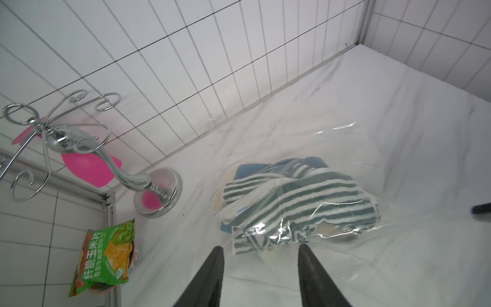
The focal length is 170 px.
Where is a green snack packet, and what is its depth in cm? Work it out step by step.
Location: (103, 265)
Edge pixels: (80, 255), (129, 262)
Size in pixels = sqrt((129 - 80)^2 + (262 - 255)^2) = 49 px
True size ≈ 10.8 cm
Depth = focal length * true size / size in pixels = 170 * 10.8 / 49 = 37.5 cm
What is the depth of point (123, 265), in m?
0.385
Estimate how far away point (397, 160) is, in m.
0.449
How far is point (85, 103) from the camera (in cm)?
43.9
